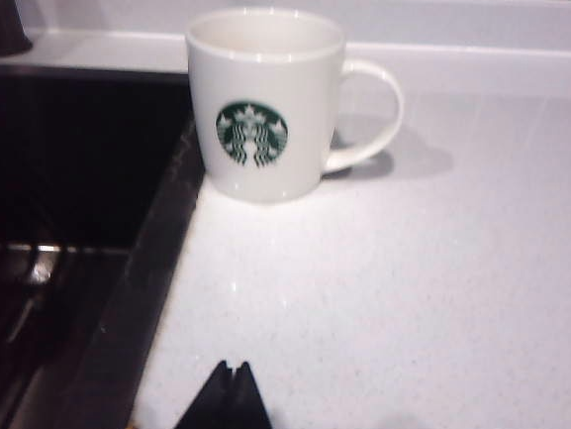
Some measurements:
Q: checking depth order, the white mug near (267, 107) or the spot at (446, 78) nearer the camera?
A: The white mug near (267, 107)
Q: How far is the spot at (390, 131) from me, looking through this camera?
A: 262 millimetres
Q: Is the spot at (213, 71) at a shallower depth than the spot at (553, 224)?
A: Yes
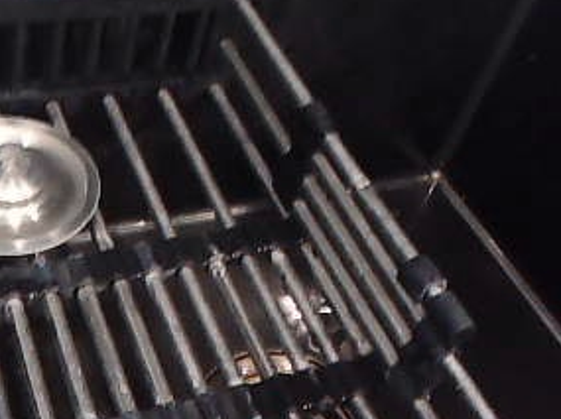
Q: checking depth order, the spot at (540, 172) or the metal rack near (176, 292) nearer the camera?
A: The metal rack near (176, 292)
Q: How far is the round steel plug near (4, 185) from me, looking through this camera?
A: 391 millimetres
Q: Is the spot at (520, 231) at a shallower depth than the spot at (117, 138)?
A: No
